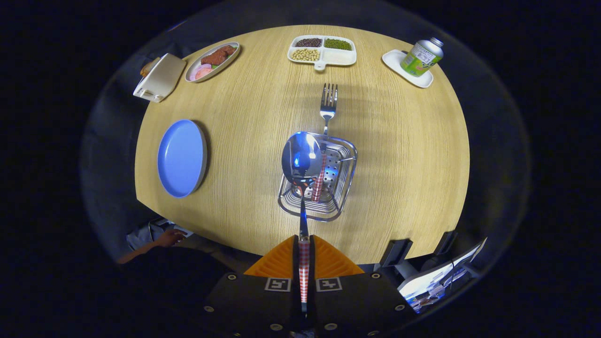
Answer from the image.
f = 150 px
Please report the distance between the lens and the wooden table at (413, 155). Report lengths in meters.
It's roughly 0.231 meters from the lens.

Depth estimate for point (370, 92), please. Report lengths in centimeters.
I'd say 23.5 centimeters.

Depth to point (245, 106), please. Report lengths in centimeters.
Close to 27.0 centimeters.

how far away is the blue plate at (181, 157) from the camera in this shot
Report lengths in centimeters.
That's 29.0 centimeters.

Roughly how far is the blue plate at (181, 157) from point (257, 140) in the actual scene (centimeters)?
Around 22.2 centimeters, point to point.

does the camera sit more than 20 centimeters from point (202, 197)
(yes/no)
Yes.

